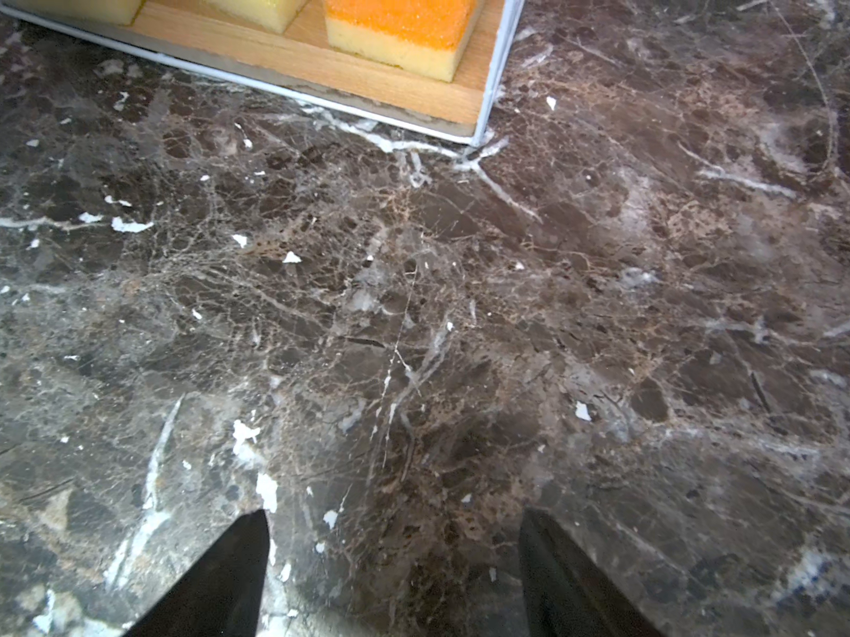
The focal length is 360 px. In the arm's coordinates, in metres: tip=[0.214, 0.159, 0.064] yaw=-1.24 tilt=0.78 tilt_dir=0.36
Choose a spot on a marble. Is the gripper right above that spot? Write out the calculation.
Marble: pixel (219, 306)
Spot straight below the gripper: (390, 505)
Gap right in the picture ~ -0.081 m
Gap up in the picture ~ 0.083 m
Picture right, in the arm's axes = (cos(yaw), sin(yaw)) = (cos(-1.24), sin(-1.24)) = (0.325, -0.946)
Picture up, in the arm's axes = (-sin(yaw), cos(yaw)) = (0.946, 0.325)
Move = gap right * picture right + gap up * picture up = -0.081 * (0.325, -0.946) + 0.083 * (0.946, 0.325) = (0.052, 0.104) m
Goal = tip + move = (0.214, 0.159) + (0.052, 0.104) = (0.266, 0.263) m
Distance to move = sqrt(0.052**2 + 0.104**2) = 0.116 m
Lined up (within 0.02 m)? 0.116 >= 0.02, so no
